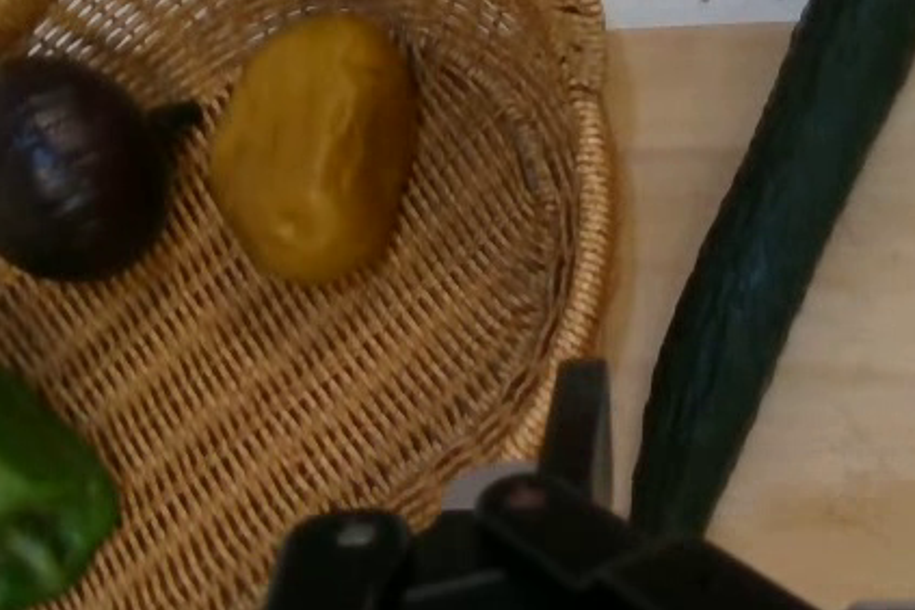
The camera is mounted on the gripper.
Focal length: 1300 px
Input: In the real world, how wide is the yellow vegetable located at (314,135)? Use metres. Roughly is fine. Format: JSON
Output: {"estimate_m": 0.06}
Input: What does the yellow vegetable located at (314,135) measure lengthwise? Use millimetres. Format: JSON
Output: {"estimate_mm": 90}
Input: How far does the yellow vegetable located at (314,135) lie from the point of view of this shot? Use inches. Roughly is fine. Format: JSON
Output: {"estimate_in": 17}
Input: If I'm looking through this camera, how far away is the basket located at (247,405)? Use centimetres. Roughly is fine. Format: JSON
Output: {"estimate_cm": 47}
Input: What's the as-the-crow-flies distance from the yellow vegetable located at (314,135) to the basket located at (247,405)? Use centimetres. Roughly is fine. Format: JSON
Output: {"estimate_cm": 11}
